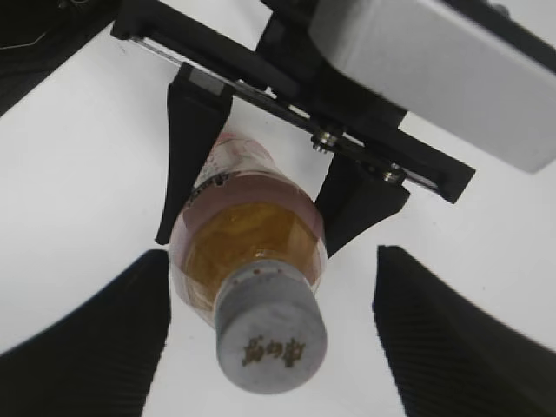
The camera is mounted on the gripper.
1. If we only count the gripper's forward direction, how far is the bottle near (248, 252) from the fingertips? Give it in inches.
0.4 inches
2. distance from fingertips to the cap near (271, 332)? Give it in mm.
22 millimeters
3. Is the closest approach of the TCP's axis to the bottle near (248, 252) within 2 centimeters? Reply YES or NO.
YES
